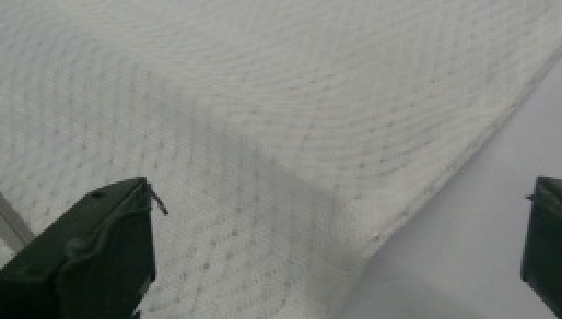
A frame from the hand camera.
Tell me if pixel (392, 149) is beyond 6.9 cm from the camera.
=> yes
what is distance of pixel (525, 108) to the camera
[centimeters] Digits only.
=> 16.6
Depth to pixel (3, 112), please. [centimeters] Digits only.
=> 19.4
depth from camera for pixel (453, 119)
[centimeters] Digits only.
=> 16.7
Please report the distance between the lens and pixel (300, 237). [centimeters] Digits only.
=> 15.2
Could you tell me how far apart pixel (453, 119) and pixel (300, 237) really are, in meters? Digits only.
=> 0.069
